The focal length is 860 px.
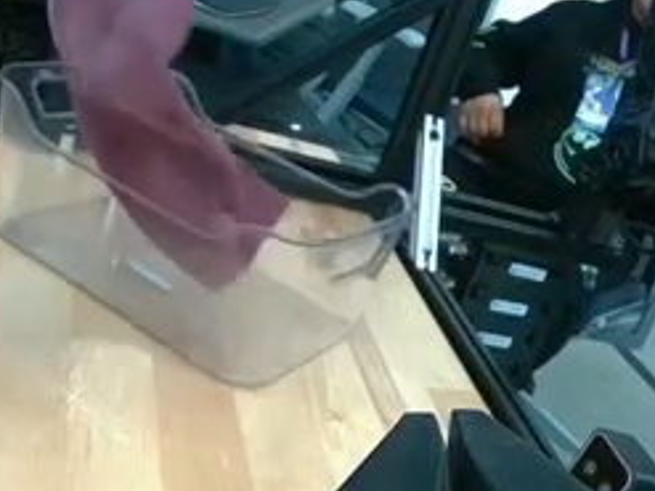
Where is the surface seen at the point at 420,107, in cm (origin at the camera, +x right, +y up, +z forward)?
(8.9, 13.0, 82.8)

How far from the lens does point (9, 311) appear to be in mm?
516

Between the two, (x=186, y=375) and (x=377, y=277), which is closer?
(x=186, y=375)

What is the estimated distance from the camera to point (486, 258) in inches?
35.98

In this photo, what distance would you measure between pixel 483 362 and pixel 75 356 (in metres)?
0.31

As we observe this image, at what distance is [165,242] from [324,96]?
356 millimetres

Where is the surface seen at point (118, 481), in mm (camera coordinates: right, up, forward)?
(-102, -116, 416)

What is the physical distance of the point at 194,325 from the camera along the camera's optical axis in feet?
1.82

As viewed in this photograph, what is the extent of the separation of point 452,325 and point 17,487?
39.7 centimetres

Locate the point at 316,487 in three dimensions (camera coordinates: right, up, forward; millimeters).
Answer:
(-6, -132, 462)

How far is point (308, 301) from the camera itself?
2.118 feet

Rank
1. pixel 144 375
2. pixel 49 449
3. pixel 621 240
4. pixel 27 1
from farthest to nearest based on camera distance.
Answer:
pixel 621 240 > pixel 27 1 > pixel 144 375 > pixel 49 449

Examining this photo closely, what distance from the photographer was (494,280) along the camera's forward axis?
92.8 cm

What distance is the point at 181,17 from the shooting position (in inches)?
19.43

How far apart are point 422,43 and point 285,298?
315 mm

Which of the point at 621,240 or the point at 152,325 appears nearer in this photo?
the point at 152,325

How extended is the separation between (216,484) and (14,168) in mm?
270

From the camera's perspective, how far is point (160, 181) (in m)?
0.52

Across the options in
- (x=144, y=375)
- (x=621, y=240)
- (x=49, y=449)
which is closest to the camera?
(x=49, y=449)

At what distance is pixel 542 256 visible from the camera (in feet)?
3.07

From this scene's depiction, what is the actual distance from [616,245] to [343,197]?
33.9cm

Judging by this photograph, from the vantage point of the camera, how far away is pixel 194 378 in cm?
51.7
